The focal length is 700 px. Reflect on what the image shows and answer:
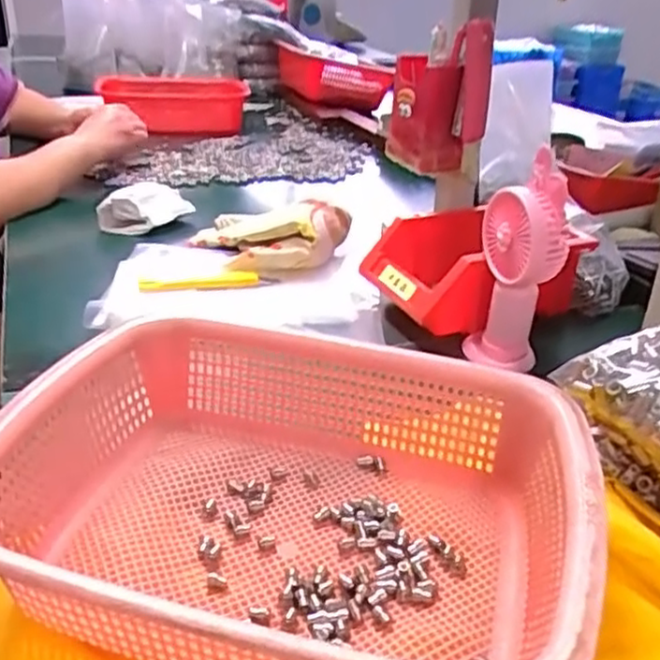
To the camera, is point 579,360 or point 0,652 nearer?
point 0,652

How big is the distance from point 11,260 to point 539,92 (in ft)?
2.34

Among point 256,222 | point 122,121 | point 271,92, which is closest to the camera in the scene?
point 256,222

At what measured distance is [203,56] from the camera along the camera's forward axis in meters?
1.61

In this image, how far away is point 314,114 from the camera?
148.1 centimetres

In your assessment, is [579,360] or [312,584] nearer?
[312,584]

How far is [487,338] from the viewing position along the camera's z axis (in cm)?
61.4

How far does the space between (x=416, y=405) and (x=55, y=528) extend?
0.22 metres

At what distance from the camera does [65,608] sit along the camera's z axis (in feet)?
1.01

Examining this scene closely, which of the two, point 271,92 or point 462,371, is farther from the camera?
point 271,92

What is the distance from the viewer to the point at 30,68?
202.1 centimetres

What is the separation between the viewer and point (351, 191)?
111.9cm

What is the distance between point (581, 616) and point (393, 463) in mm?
187

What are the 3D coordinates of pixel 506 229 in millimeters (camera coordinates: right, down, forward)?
(136, -77, 542)

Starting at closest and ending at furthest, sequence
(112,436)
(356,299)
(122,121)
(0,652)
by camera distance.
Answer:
(0,652), (112,436), (356,299), (122,121)

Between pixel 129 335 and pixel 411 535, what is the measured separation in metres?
0.21

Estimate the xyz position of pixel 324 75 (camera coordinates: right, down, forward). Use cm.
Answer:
(-1.2, -53.6, 147.9)

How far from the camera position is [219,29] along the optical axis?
154.3 cm

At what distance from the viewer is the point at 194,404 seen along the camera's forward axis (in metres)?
0.48

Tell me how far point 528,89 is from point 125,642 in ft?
2.40

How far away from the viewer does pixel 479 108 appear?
2.078 ft

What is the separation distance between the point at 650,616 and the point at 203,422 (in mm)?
289

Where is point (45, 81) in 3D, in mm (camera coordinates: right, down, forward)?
(-803, -700, 1983)
